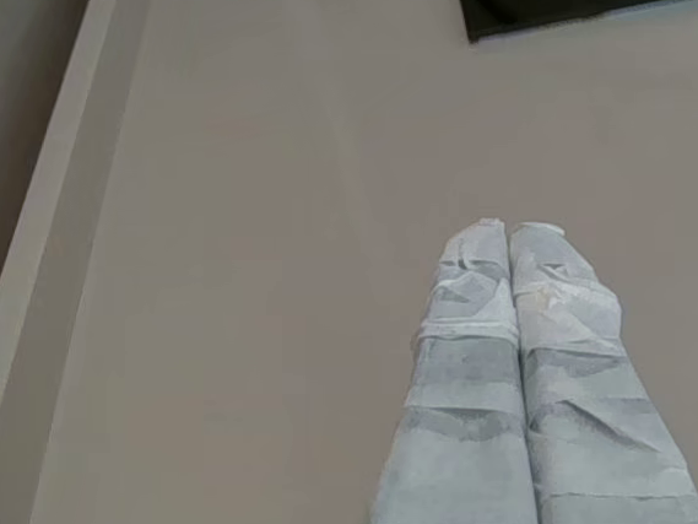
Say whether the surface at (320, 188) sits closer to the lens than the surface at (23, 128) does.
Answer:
yes
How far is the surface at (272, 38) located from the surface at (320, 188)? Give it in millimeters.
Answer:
~112 millimetres
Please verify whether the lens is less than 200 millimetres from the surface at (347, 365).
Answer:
no
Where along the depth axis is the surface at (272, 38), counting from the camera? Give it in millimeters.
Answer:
~416 millimetres
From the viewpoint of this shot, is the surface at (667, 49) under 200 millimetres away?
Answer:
no
